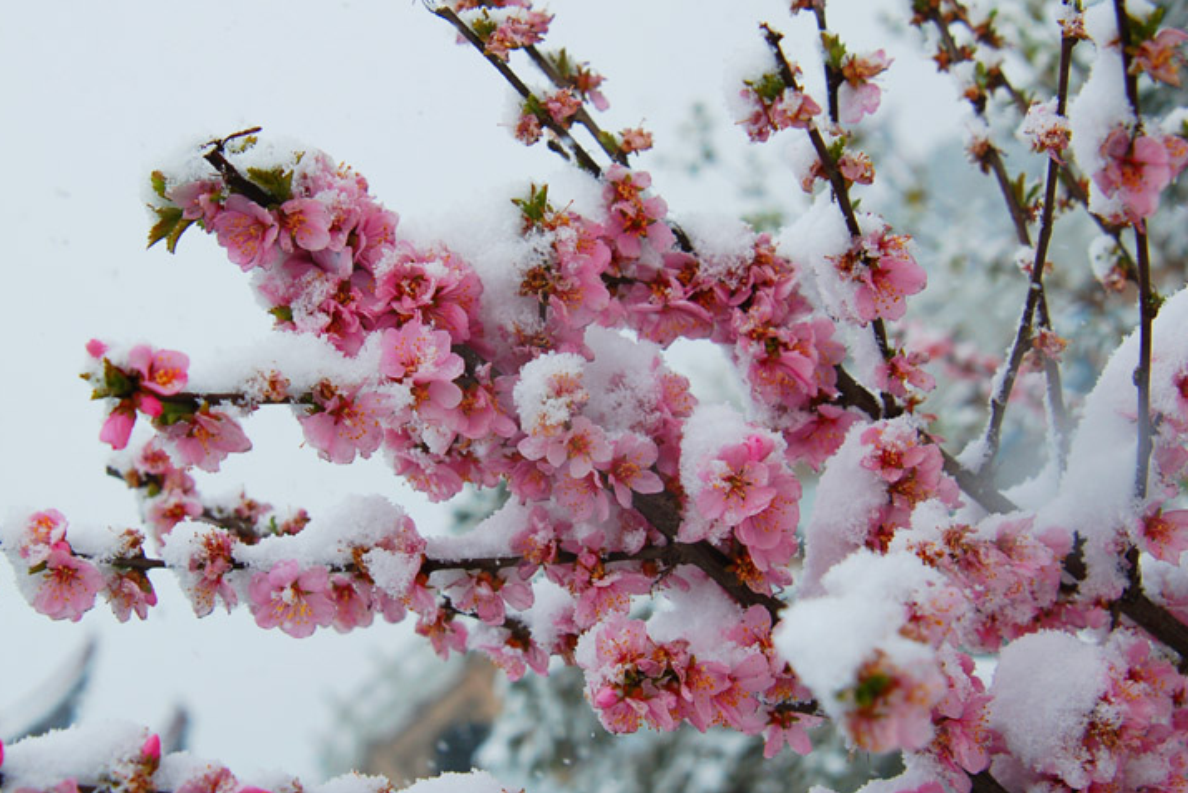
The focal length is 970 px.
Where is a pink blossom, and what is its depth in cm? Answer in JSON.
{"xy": [748, 491], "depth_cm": 36.7}
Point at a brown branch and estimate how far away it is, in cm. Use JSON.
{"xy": [1140, 246], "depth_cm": 34.6}
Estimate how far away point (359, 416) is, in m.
0.362
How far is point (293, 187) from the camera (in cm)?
36.1
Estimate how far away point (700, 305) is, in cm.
42.6
